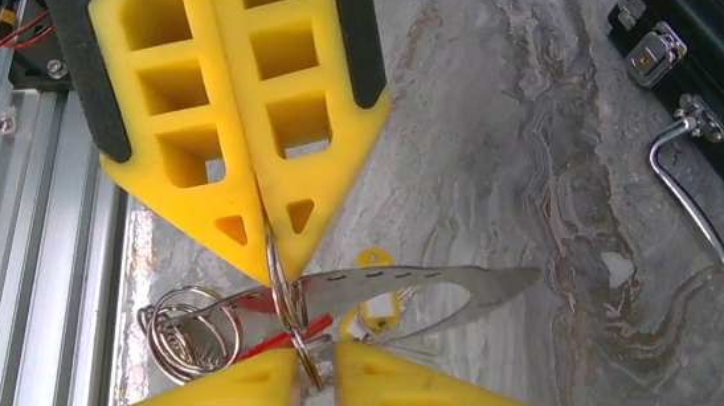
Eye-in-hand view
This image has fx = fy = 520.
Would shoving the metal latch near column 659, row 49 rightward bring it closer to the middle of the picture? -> no
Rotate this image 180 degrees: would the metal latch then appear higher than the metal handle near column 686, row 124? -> no
